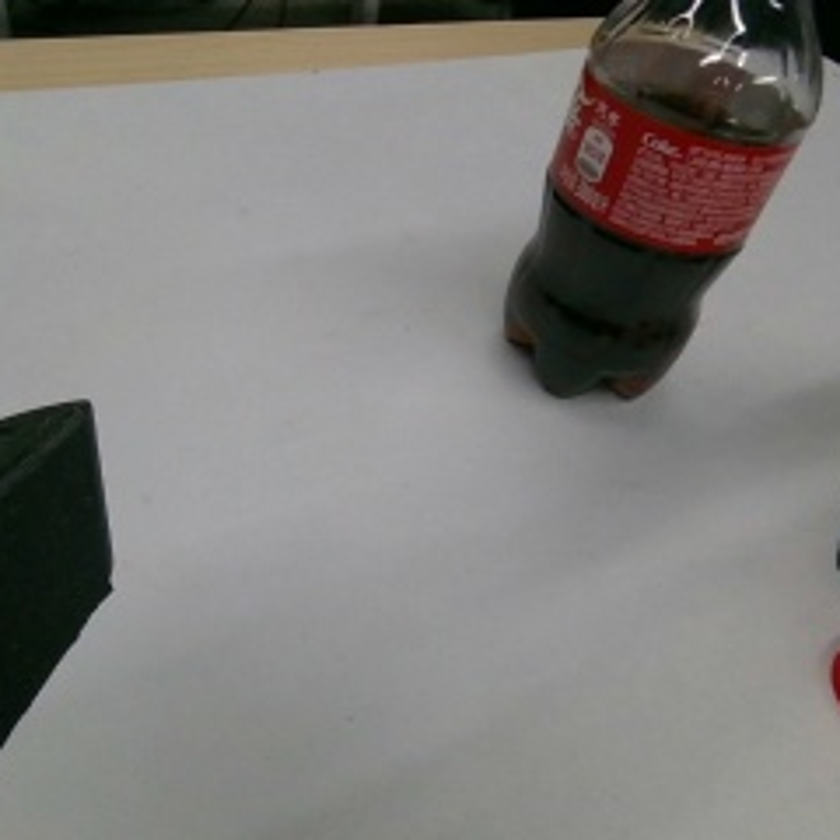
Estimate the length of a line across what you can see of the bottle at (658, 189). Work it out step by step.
True size ≈ 6.0 cm
Edge pixels: (555, 155), (754, 222)
Apparent size = √((754 - 555)² + (222 - 155)²) = 210 px
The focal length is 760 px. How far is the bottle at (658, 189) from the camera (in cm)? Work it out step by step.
Depth = focal length × true size / apparent size = 760 × 6.0 / 210 = 21.7 cm
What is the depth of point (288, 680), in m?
0.175
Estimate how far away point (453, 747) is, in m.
0.172
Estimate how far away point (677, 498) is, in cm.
23.6
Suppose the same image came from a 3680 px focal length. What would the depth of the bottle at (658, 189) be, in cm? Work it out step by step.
Depth = focal length × true size / apparent size = 3680 × 6.0 / 210 = 105.1 cm
